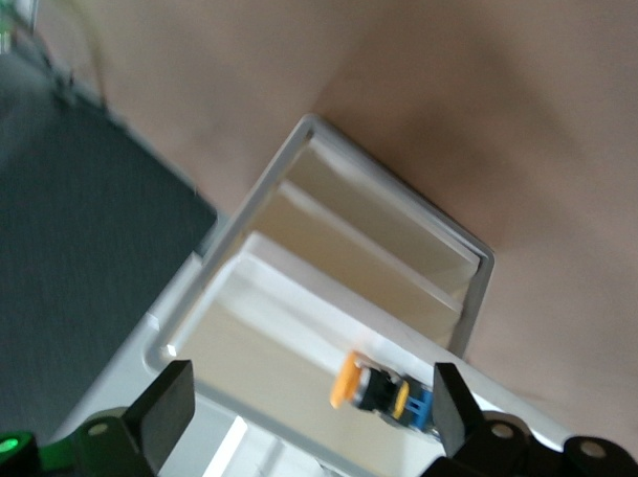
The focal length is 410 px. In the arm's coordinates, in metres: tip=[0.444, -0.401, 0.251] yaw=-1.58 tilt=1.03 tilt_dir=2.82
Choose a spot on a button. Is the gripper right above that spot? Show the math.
Button: at (378, 388)
Where the gripper would land: (490, 31)
Gap right in the image ≈ 0.025 m (measured parallel to the ground, though from here the point appears left of the landing spot)
Gap up in the image ≈ -0.086 m
Image right, in the arm's axes = (cos(yaw), sin(yaw)) = (cos(-1.58), sin(-1.58)) = (-0.009, -1.000)
Image up, in the arm's axes = (-sin(yaw), cos(yaw)) = (1.000, -0.009)
Move = gap right * image right + gap up * image up = 0.025 * (-0.009, -1.000) + (-0.086) * (1.000, -0.009) = (-0.086, -0.024) m
Goal = tip + move = (0.444, -0.401) + (-0.086, -0.024) = (0.358, -0.425) m
Length of the move = sqrt((-0.086)^2 + (-0.024)^2) = 0.089 m
Lined up (within 0.02 m)? 0.089 >= 0.02, so no
